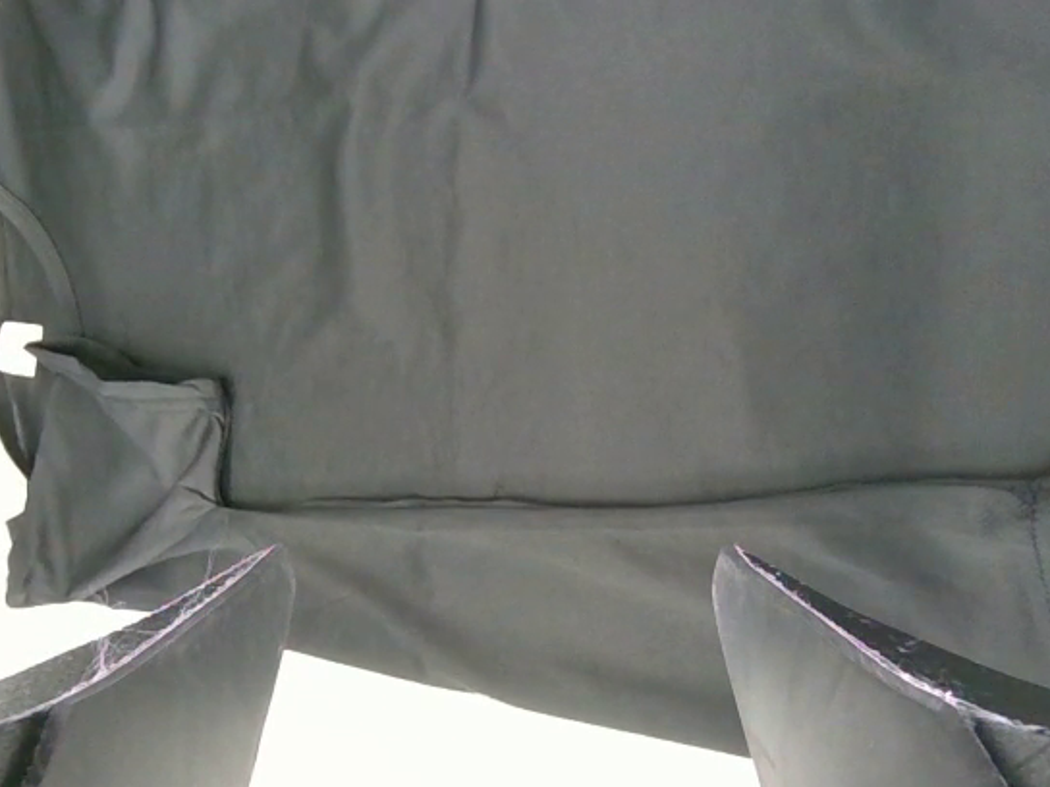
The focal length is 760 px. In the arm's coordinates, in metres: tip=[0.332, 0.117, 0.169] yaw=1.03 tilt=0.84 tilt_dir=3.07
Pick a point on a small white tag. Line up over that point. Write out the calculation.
Small white tag: at (14, 361)
Where the gripper would land: (687, 466)
Gap right in the picture ≈ -0.415 m
Gap up in the picture ≈ 0.042 m
Picture right, in the arm's axes = (cos(yaw), sin(yaw)) = (cos(1.03), sin(1.03)) = (0.515, 0.857)
Picture up, in the arm's axes = (-sin(yaw), cos(yaw)) = (-0.857, 0.515)
Move = gap right × picture right + gap up × picture up = -0.415 × (0.515, 0.857) + 0.042 × (-0.857, 0.515) = (-0.250, -0.334) m
New position = tip + move = (0.332, 0.117) + (-0.250, -0.334) = (0.082, -0.217) m
Length of the move = √((-0.250)² + (-0.334)²) = 0.417 m
Lined up to begin with (within 0.02 m)? 0.417 ≥ 0.02, so no
